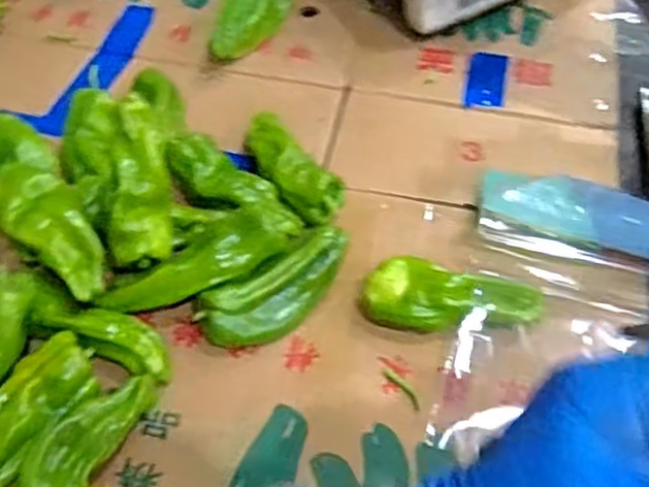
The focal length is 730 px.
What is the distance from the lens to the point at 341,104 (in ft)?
2.618

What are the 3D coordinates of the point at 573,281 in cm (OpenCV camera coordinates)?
(22.2, 3.4, 64.9)

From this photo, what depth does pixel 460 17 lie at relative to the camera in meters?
0.818

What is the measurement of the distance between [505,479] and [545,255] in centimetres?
47.1

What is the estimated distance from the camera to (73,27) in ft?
2.980

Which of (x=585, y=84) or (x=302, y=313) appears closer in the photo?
(x=302, y=313)

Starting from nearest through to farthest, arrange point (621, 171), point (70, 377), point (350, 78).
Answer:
point (70, 377), point (621, 171), point (350, 78)

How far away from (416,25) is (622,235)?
32.8 centimetres

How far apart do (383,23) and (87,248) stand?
1.564 feet

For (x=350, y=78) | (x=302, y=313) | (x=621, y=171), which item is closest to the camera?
(x=302, y=313)

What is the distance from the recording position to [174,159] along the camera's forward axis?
0.684m

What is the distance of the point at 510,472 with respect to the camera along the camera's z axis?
0.752 feet

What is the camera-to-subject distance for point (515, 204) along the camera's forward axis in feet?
2.287

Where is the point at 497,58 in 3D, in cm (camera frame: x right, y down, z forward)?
(19.7, -21.0, 82.5)

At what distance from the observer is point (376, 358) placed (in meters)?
0.615

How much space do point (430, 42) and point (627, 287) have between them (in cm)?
37.4

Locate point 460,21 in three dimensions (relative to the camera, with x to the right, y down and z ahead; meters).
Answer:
(0.154, -0.251, 0.820)

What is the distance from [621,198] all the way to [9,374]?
572 mm

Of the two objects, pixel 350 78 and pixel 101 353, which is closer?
pixel 101 353

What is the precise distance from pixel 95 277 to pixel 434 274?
0.929 feet

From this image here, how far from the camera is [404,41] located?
865 mm

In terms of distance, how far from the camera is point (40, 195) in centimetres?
62.4
